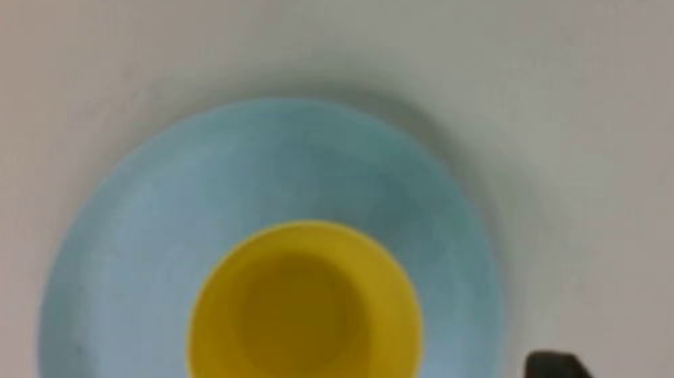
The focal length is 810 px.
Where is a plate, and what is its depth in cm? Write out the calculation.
Position in the image: (243, 168)
Edge pixels: (44, 298), (503, 298)
Size in the image = 503 - 44 = 459 px
Real size ≈ 19.2 cm
Depth = focal length · real size / size in the image = 810 · 19.2 / 459 = 33.9 cm
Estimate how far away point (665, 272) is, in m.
0.368
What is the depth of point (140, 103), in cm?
34.3
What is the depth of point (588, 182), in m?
0.365
